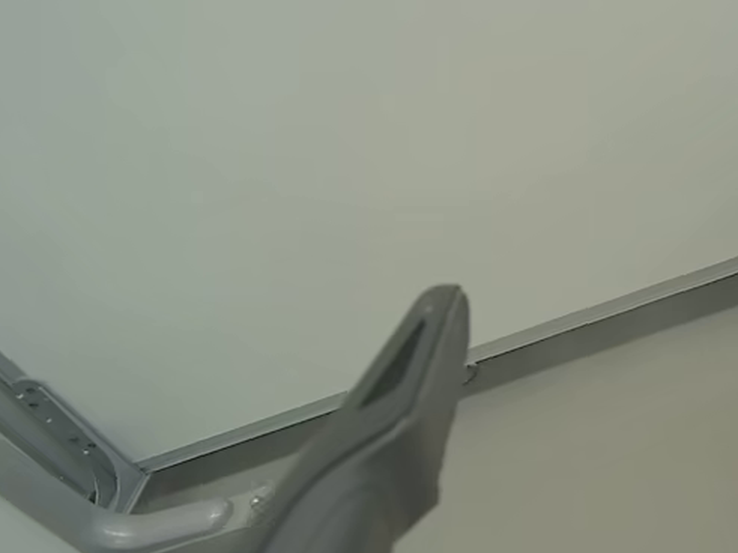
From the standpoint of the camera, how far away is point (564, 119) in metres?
0.633

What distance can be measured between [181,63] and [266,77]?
0.227 feet

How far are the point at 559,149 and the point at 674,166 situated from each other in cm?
10.9

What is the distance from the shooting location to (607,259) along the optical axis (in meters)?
0.708

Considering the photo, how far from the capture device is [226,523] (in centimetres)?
80.6

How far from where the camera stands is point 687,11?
0.559 metres

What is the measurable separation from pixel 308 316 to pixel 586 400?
0.301 metres

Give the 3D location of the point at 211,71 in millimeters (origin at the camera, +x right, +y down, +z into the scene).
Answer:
(-127, -173, 670)

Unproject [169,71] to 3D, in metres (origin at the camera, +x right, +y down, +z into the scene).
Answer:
(-0.161, -0.172, 0.677)

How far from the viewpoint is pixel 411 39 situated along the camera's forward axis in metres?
0.622

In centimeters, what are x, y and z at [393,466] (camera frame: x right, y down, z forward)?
(0.3, 2.1, 8.5)

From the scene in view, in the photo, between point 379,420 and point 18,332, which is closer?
point 379,420

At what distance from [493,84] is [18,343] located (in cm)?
57.0

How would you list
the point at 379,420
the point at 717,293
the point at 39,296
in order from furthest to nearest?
the point at 39,296 > the point at 717,293 > the point at 379,420

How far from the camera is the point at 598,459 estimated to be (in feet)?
2.245

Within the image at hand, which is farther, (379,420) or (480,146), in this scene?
(480,146)

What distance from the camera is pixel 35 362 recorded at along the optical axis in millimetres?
896

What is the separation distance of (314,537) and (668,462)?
0.640m

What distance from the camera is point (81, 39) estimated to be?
2.206 ft

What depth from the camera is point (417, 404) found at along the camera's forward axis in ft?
0.289

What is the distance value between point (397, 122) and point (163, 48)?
19.6 centimetres

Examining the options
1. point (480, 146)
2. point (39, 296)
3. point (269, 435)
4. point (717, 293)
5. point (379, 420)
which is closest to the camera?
point (379, 420)

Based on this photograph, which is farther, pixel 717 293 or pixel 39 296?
pixel 39 296
